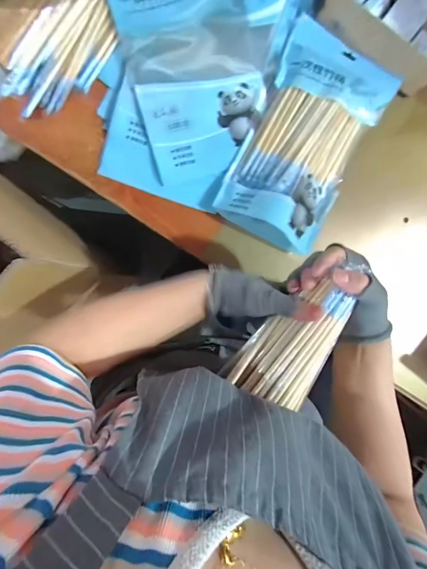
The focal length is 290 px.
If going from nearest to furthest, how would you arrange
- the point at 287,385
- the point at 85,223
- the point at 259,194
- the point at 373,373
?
the point at 287,385 → the point at 373,373 → the point at 259,194 → the point at 85,223

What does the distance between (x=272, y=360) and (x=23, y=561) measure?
0.769ft

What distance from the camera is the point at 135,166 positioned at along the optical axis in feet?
1.46

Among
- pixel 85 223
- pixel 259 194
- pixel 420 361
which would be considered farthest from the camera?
pixel 85 223

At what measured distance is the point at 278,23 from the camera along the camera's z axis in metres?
0.44

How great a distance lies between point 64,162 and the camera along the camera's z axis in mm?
438

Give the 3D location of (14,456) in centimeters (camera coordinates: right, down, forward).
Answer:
(-10.9, 9.4, 15.7)

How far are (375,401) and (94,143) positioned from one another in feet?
1.74

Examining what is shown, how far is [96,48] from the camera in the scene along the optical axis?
0.43m

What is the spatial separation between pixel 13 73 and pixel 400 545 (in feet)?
2.21

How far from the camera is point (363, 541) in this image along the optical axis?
19.9 cm

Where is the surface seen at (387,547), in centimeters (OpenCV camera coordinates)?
(12.1, 18.3, 19.8)

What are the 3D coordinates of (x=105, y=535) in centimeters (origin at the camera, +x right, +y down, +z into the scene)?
(-5.2, 12.2, 13.9)

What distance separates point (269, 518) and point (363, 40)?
62.3 centimetres

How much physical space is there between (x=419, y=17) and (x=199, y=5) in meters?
0.33

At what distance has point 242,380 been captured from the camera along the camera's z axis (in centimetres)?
31.1

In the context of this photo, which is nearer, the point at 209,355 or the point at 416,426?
the point at 209,355

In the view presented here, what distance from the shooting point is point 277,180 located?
1.392 ft

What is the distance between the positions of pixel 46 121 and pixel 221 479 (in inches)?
20.24

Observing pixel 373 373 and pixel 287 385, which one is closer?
pixel 287 385

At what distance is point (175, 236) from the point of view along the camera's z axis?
460 mm

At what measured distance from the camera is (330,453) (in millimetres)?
247

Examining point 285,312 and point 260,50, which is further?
point 260,50
